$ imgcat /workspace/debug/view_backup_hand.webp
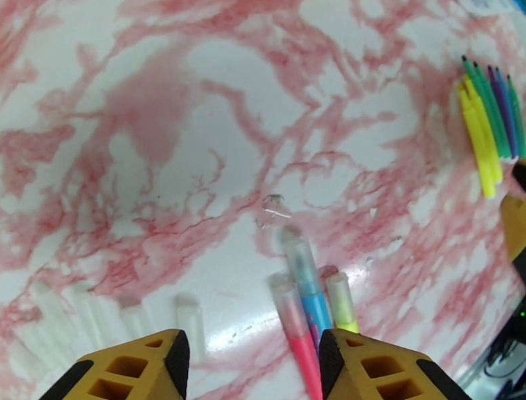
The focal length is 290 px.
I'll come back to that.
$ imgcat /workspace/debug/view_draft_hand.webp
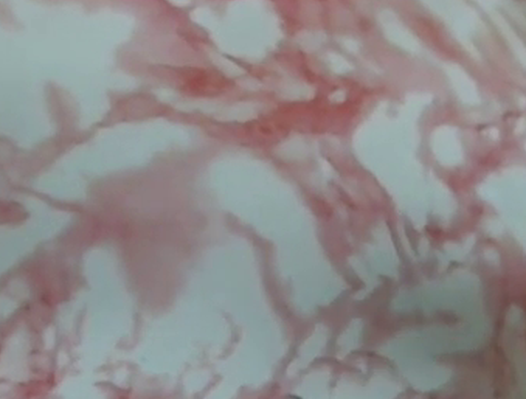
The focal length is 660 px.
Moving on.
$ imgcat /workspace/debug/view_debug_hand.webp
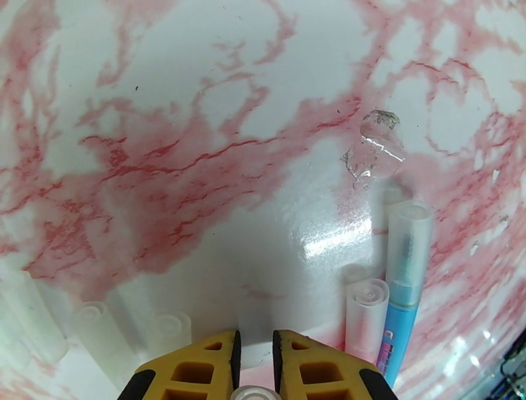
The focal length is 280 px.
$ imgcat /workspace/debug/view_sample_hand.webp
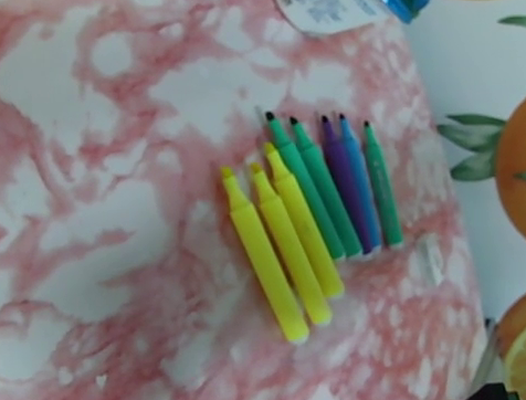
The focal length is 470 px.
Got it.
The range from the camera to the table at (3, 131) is nineteen centimetres.
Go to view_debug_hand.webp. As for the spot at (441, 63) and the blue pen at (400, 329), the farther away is the blue pen at (400, 329).
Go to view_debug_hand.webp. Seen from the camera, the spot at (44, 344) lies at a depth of eight centimetres.
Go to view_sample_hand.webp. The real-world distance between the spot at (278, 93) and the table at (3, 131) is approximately twenty-one centimetres.
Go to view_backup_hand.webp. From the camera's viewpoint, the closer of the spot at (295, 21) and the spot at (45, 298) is the spot at (45, 298).
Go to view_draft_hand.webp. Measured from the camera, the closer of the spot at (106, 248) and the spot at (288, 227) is the spot at (106, 248).
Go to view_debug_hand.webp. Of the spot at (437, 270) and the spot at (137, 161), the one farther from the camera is the spot at (437, 270).
